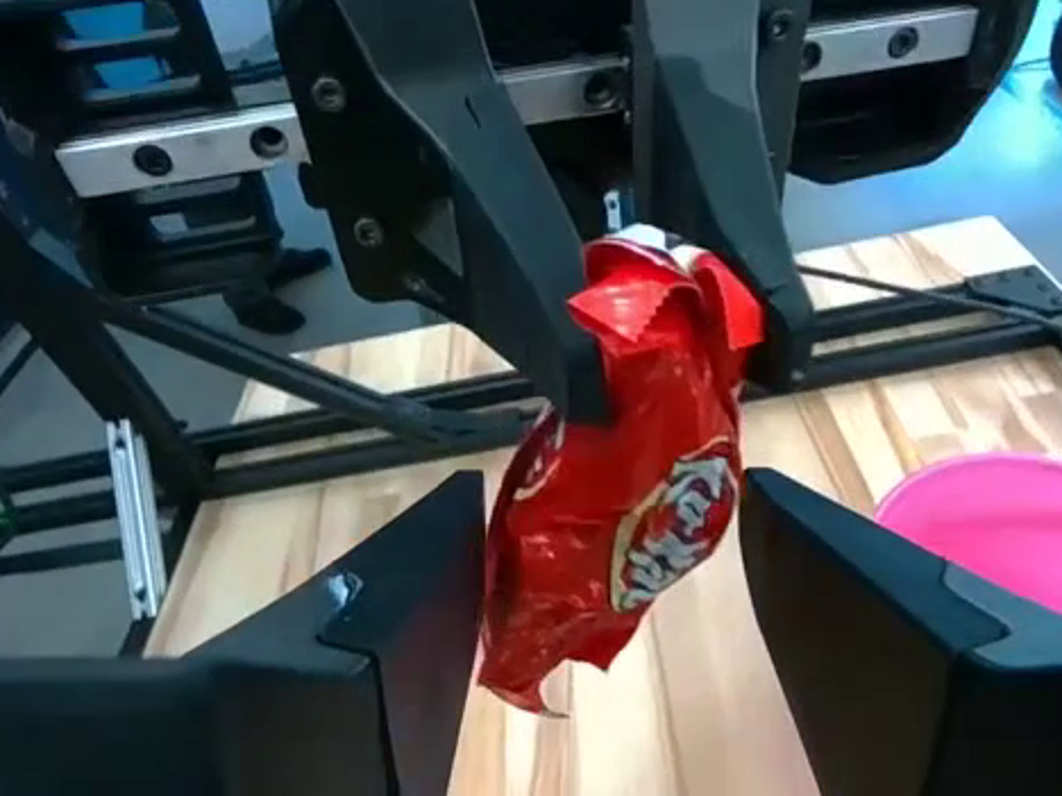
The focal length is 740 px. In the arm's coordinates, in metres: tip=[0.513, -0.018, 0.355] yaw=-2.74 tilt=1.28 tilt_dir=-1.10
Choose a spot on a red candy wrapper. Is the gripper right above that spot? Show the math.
Red candy wrapper: pixel (620, 502)
Going straight down, the gripper lands at: (631, 511)
Offset right in the image ≈ 0.000 m
Offset up in the image ≈ -0.017 m
Image right, in the arm's axes = (cos(yaw), sin(yaw)) = (cos(-2.74), sin(-2.74)) = (-0.920, -0.391)
Image up, in the arm's axes = (-sin(yaw), cos(yaw)) = (0.391, -0.920)
Move = offset right * image right + offset up * image up = 0.000 * (-0.920, -0.391) + (-0.017) * (0.391, -0.920) = (-0.007, 0.016) m
New position = tip + move = (0.513, -0.018) + (-0.007, 0.016) = (0.506, -0.002) m
Distance to move = sqrt((-0.007)^2 + 0.016^2) = 0.017 m
Lined up (within 0.02 m)? 0.017 < 0.02, so yes
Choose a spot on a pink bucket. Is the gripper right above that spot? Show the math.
Pink bucket: pixel (1051, 545)
Going straight down, the gripper lands at: (631, 511)
Offset right in the image ≈ 0.200 m
Offset up in the image ≈ 0.184 m, ignoring height (the point only appears below the landing spot because of the viewpoint)
Image right, in the arm's axes = (cos(yaw), sin(yaw)) = (cos(-2.74), sin(-2.74)) = (-0.920, -0.391)
Image up, in the arm's axes = (-sin(yaw), cos(yaw)) = (0.391, -0.920)
Move = offset right * image right + offset up * image up = 0.200 * (-0.920, -0.391) + 0.184 * (0.391, -0.920) = (-0.112, -0.247) m
New position = tip + move = (0.513, -0.018) + (-0.112, -0.247) = (0.401, -0.265) m
Distance to move = sqrt((-0.112)^2 + (-0.247)^2) = 0.271 m
Lined up (within 0.02 m)? 0.271 >= 0.02, so no
